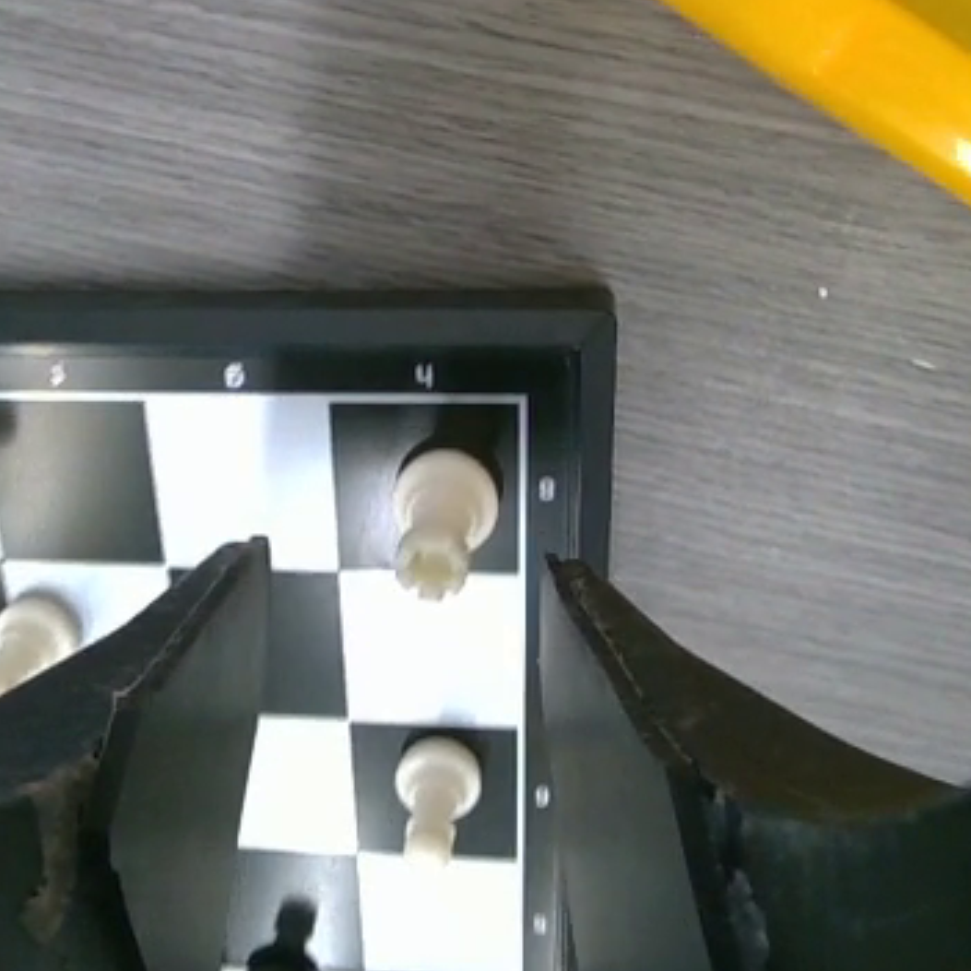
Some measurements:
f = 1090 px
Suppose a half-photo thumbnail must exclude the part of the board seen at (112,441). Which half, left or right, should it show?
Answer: Right
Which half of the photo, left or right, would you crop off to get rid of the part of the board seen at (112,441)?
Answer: Left
